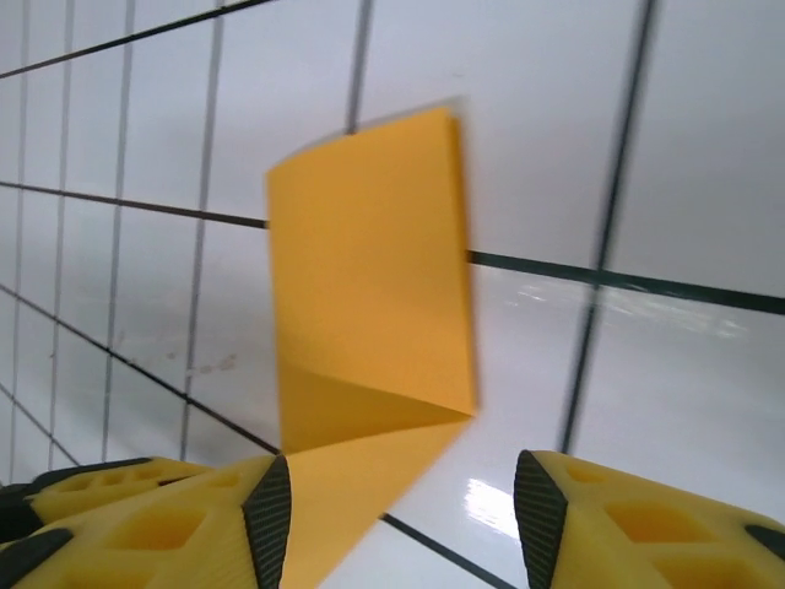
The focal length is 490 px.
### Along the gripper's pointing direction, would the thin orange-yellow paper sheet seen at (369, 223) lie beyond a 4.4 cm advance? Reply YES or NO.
YES

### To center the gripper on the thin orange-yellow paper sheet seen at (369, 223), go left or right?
I'm going with left.

